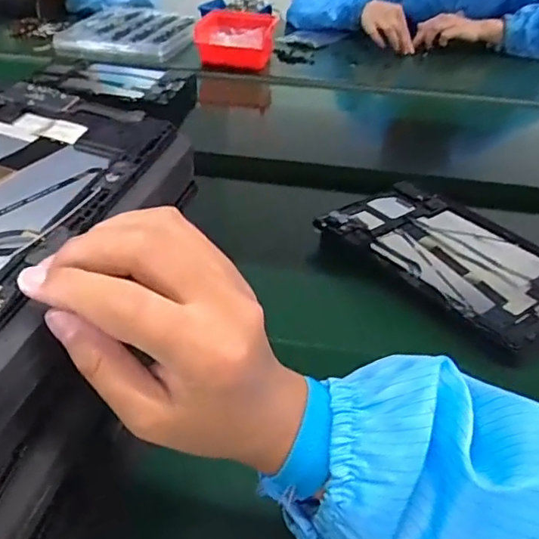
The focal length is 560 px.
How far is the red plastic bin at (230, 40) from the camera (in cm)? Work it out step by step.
Endpoints: (193, 40), (274, 40)
Real size: about 14.0 cm
Size in pixels = 274 - 193 = 81 px
Depth = focal length * real size / size in pixels = 560 * 14.0 / 81 = 96.8 cm
